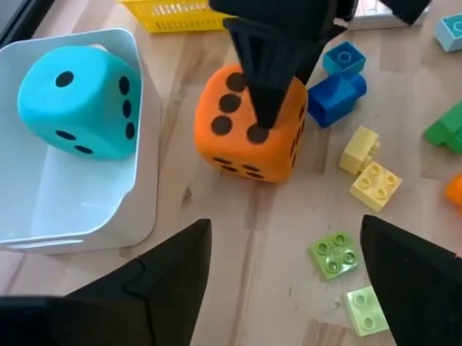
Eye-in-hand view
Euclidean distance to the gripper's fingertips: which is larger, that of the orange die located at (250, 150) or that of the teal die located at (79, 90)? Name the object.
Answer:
the teal die
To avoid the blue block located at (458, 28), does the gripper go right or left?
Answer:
left
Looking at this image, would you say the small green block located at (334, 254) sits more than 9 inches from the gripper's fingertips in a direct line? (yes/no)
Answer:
no
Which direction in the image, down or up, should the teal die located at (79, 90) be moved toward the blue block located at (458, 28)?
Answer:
up
